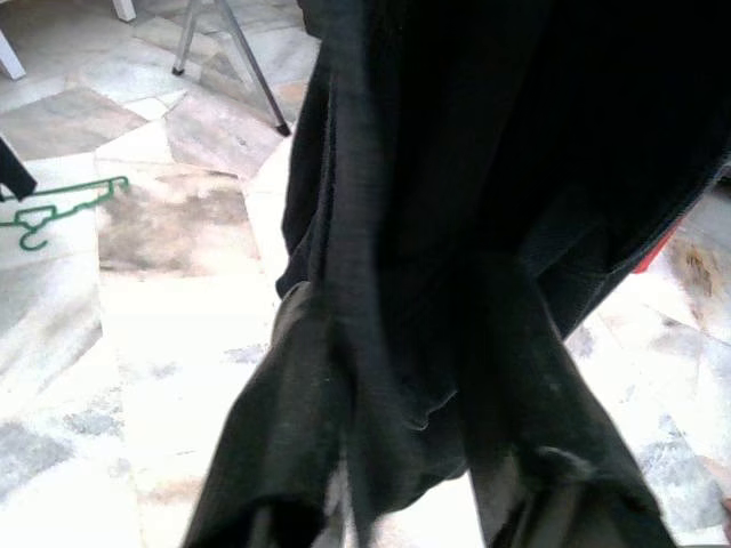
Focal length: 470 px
Determine whether point x=493, y=277 or point x=56, y=429 is closer to the camera. Tell me briefly.

Point x=493, y=277 is nearer the lens.

How far are point x=475, y=156 and point x=493, y=277 from each other? Tell me briefly.

Around 0.8 inches.

Order point x=452, y=166 and point x=120, y=135 by distance to the camera: which is closest? Tell me briefly.

That would be point x=452, y=166.

At what distance from the camera does point x=487, y=266 appear? Tell me briefly.

I'd estimate 3.2 inches.

Camera-to-point x=475, y=156 range? Tell me briefly.

The depth is 3.1 inches.

Is point x=676, y=383 nearer than 18 inches to the camera or not?

No.

